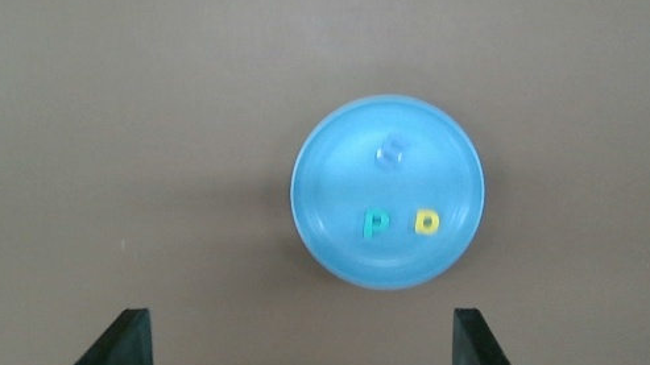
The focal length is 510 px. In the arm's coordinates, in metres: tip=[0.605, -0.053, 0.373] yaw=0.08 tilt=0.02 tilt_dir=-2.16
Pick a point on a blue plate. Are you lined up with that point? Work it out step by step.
Blue plate: at (389, 179)
Going straight down, the gripper lands at: (331, 150)
Error right in the picture: about 0.062 m
Error up in the picture: about -0.033 m
Picture right, in the arm's axes = (cos(yaw), sin(yaw)) = (cos(0.08), sin(0.08)) = (0.997, 0.080)
Picture up, in the arm's axes = (-sin(yaw), cos(yaw)) = (-0.080, 0.997)
Move = error right * picture right + error up * picture up = 0.062 * (0.997, 0.080) + (-0.033) * (-0.080, 0.997) = (0.064, -0.028) m
New position = tip + move = (0.605, -0.053) + (0.064, -0.028) = (0.669, -0.081) m
Length of the move = sqrt(0.064^2 + (-0.028)^2) = 0.070 m
Lined up (within 0.02 m)? 0.070 >= 0.02, so no
